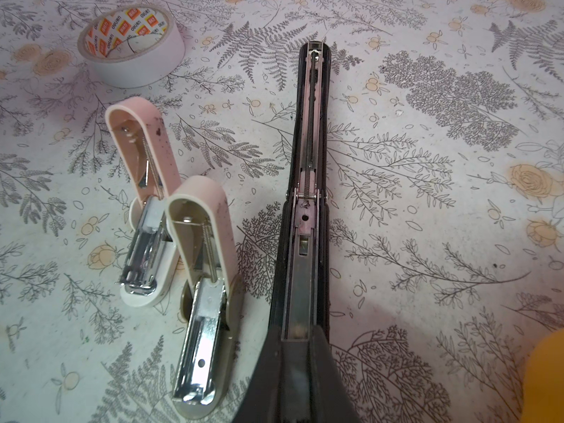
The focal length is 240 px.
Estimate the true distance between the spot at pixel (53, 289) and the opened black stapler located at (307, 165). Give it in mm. 181
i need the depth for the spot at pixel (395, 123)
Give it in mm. 194
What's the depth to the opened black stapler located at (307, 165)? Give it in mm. 154
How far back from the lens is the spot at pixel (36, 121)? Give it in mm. 229
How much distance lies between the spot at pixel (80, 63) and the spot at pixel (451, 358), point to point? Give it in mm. 401
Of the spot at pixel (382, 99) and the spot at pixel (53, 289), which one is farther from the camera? spot at pixel (382, 99)
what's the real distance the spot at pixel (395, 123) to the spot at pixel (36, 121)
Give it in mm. 323
